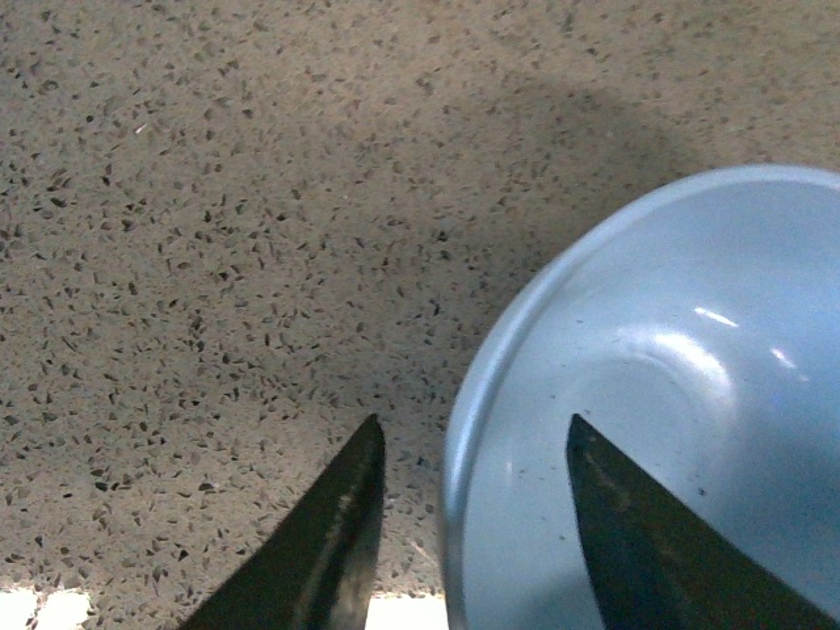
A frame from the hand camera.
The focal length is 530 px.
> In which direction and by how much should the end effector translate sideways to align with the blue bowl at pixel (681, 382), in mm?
Roughly 64 mm to the right for the blue bowl at pixel (681, 382).
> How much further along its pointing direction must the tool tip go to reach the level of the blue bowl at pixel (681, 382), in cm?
Around 4.0 cm to go.
